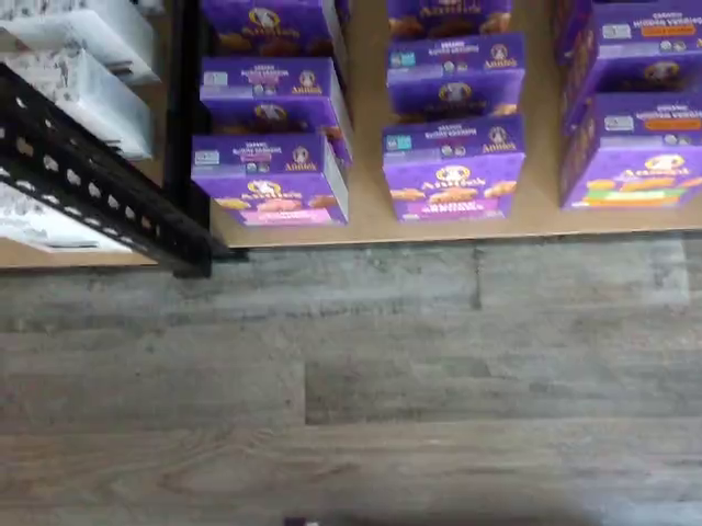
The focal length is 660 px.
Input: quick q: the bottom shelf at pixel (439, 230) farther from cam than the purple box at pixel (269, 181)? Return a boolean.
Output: true
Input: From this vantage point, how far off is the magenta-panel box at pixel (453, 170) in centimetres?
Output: 66.9
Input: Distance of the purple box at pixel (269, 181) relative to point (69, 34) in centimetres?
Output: 34.9
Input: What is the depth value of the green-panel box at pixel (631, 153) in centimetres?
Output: 63.9
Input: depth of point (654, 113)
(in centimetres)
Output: 63.2
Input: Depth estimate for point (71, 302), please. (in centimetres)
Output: 95.9
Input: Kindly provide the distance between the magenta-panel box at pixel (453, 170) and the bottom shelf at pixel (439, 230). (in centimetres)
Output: 17.9
